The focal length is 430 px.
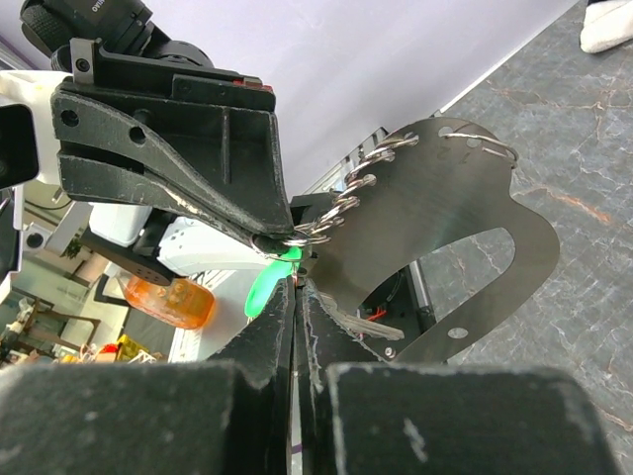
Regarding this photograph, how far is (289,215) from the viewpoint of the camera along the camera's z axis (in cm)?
16.9

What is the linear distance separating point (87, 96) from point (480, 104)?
47.8cm

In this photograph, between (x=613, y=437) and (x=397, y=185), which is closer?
(x=397, y=185)

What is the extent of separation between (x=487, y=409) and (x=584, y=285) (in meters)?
0.357

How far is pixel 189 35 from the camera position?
598mm

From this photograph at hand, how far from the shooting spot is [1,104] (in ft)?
0.623

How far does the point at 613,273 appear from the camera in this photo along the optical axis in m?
0.320

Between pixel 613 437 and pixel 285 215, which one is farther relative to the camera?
pixel 613 437

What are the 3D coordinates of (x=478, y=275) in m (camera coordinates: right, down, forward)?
(0.152, 0.036, 0.408)

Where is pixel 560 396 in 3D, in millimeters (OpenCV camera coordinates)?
(18, 12, 32)

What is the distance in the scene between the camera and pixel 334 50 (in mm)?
617

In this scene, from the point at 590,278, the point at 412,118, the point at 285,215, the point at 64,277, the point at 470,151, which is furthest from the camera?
the point at 64,277

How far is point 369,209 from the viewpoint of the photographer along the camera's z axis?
0.151m

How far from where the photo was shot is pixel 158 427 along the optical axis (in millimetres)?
30

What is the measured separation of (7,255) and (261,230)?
478 mm

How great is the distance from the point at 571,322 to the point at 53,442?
0.365 meters

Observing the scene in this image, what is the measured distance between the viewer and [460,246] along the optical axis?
44.4 cm

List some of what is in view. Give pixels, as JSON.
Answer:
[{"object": "keyring", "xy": [268, 286]}]
